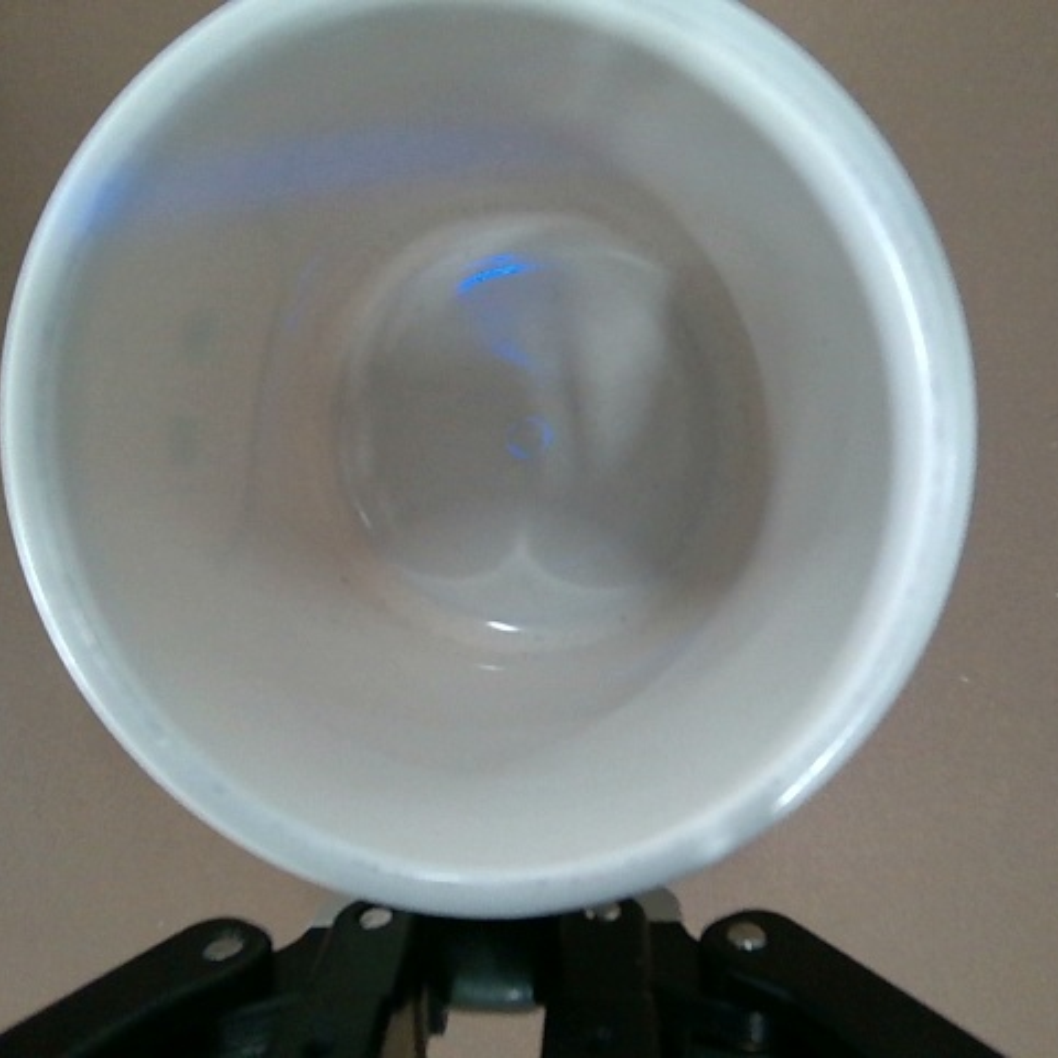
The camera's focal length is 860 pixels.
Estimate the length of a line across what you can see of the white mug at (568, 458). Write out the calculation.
True size: about 9.6 cm
Edges: (3, 458), (973, 458)
Apparent size = 973 - 3 = 970 px
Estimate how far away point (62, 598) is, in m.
0.08
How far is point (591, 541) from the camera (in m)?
0.17
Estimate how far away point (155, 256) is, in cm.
9.6
